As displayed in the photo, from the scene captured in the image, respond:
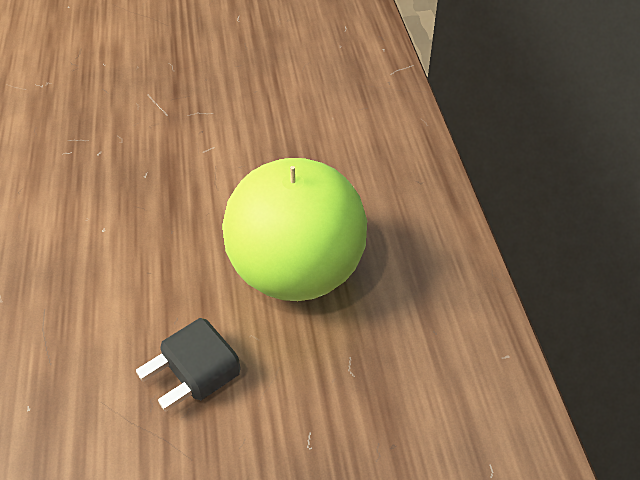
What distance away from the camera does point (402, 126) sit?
20.78 inches

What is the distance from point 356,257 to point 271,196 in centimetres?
5.7

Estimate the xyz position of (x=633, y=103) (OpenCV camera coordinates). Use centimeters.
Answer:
(35.4, -15.4, 84.3)

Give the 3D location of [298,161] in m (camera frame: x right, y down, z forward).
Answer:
(-0.012, -0.042, 0.403)

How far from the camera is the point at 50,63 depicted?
578 millimetres

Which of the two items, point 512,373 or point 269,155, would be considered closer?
point 512,373

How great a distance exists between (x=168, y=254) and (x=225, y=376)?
0.334ft

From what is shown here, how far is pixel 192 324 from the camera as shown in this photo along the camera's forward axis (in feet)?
1.29

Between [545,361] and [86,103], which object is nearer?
[545,361]

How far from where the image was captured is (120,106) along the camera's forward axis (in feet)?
1.78

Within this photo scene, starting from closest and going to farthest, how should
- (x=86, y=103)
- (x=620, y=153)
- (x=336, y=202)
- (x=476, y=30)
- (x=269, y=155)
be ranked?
(x=336, y=202) < (x=269, y=155) < (x=86, y=103) < (x=620, y=153) < (x=476, y=30)

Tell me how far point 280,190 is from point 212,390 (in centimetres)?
10.8

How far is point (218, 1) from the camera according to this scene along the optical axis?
0.64 meters

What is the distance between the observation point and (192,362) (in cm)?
37.9

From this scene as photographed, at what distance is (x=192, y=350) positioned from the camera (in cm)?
38.3

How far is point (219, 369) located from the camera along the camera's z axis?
0.38m

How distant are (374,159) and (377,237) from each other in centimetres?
7.0
